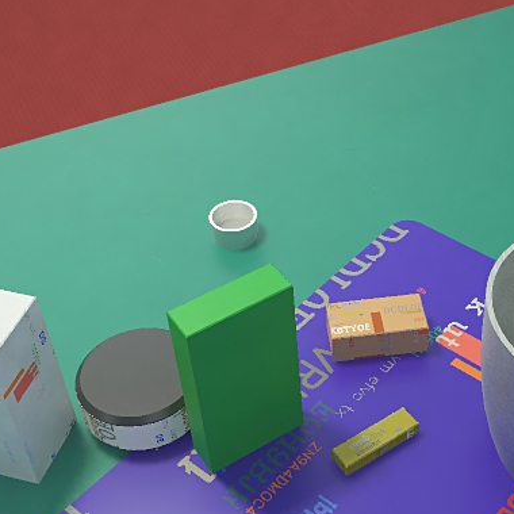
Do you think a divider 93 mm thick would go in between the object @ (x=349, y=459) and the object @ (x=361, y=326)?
no
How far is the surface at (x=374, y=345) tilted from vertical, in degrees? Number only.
0
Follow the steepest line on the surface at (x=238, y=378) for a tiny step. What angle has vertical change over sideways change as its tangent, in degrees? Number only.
90
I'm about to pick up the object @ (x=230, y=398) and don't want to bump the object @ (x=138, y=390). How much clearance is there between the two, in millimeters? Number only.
12
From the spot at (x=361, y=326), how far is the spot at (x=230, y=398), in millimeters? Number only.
129
